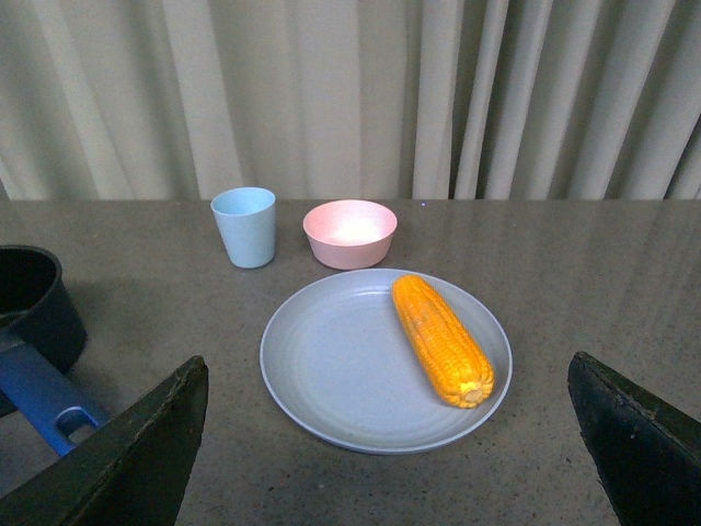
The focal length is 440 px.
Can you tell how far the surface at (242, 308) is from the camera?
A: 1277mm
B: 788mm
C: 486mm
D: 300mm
C
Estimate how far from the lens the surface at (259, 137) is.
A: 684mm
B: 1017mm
A
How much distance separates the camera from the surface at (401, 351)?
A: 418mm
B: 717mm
A
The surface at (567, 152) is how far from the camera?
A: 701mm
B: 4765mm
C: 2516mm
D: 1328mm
A
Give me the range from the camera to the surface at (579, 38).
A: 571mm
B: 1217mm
A
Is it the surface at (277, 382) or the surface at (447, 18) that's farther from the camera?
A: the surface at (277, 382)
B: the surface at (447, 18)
B
